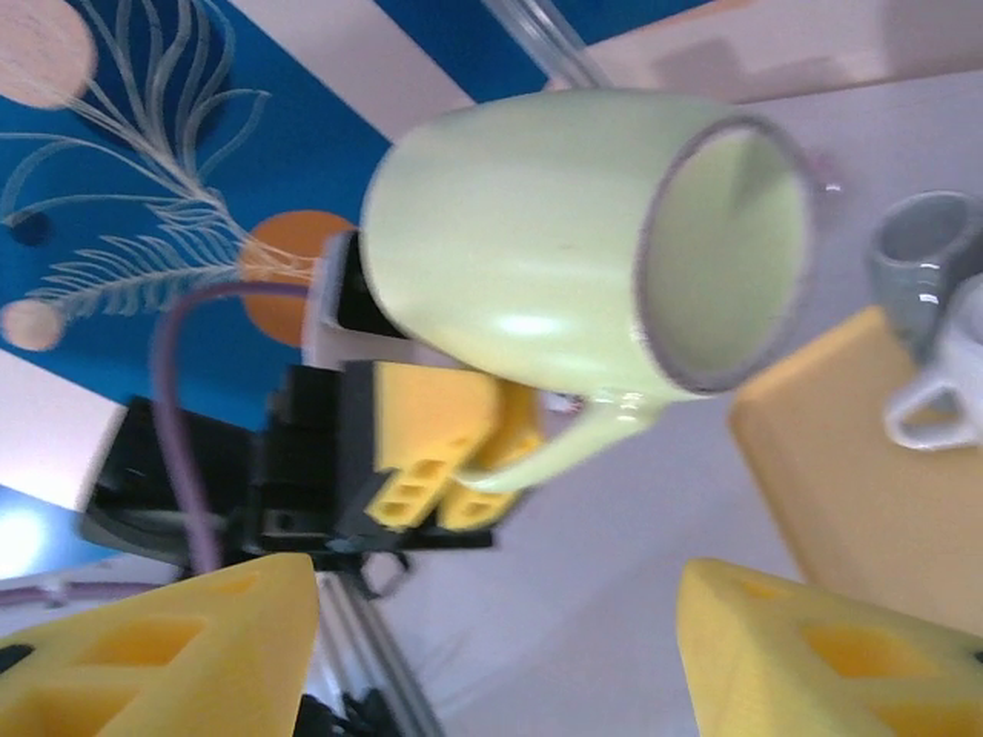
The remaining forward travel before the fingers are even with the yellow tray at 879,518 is 21.7cm.
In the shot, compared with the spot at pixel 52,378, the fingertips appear lower.
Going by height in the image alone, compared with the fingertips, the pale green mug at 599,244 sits higher.
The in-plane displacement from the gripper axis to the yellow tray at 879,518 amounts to 23.4cm right and 17.2cm down.
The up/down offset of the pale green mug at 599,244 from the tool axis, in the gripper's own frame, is 4.1cm up.
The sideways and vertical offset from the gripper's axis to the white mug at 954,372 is 22.2cm right and 5.9cm down.
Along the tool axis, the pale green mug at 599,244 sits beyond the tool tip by 4.6cm.
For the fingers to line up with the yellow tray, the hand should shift 23.4cm right.
